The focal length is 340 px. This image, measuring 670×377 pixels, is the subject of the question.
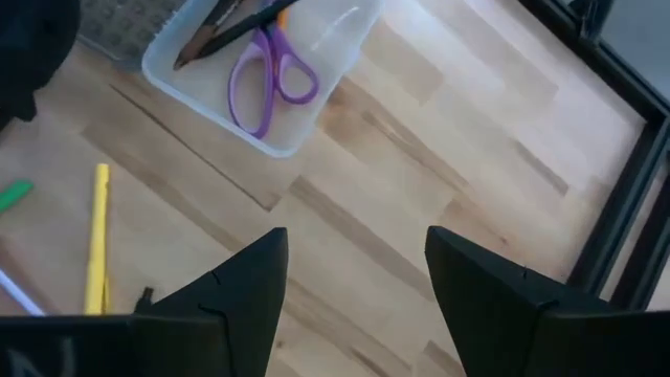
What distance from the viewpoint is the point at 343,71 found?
32.7cm

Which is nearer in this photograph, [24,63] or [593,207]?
[24,63]

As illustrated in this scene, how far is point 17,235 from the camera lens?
25.2 cm

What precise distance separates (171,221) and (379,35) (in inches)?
10.32

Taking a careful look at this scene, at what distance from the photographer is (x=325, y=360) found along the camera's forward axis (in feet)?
0.941

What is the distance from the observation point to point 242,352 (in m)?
0.064

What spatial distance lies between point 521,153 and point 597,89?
0.456 feet

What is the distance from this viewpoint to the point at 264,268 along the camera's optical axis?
0.250ft

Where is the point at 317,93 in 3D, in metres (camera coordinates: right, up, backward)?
(-0.014, 0.088, -0.317)

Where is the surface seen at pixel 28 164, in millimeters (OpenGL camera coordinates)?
(-234, 18, -260)

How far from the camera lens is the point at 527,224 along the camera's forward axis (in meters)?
0.348

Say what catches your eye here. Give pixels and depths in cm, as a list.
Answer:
- supply box (315,100): 31.6 cm

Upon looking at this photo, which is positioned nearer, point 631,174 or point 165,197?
point 165,197

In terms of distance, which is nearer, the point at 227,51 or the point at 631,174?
the point at 227,51

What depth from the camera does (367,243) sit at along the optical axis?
30.9 cm

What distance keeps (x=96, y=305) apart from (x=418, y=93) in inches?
13.02

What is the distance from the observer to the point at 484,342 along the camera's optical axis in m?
0.076

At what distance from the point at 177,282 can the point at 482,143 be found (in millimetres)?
313
